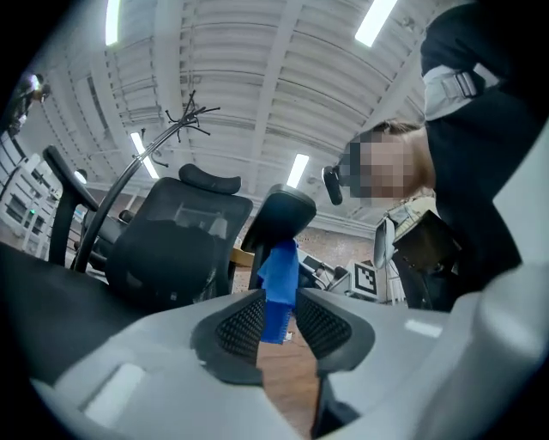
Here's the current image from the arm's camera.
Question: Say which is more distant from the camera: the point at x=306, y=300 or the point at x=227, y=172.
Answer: point at x=227, y=172

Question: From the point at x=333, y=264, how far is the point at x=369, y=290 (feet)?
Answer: 10.4

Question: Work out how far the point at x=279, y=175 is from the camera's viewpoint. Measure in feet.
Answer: 8.5

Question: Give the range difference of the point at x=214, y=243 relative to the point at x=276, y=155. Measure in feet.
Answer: -5.9

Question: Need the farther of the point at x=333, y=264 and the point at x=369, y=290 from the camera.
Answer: point at x=333, y=264

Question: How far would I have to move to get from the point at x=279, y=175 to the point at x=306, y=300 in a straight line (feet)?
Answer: 8.9

